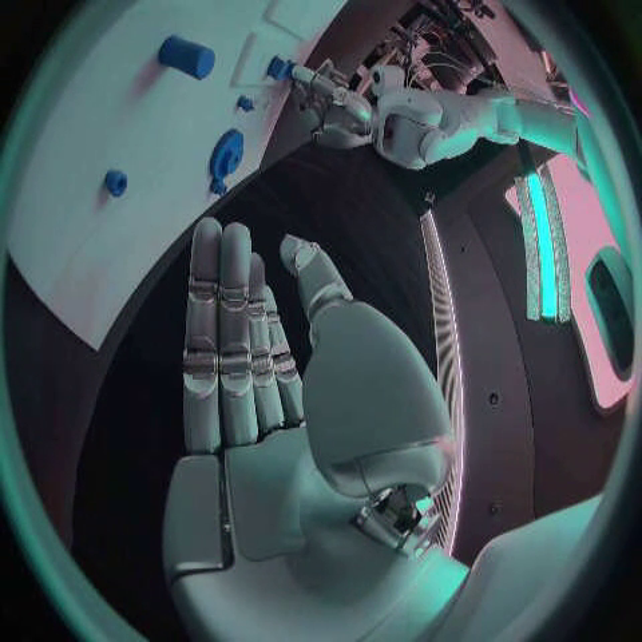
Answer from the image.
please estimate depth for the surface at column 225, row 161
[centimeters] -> 18.2 centimeters
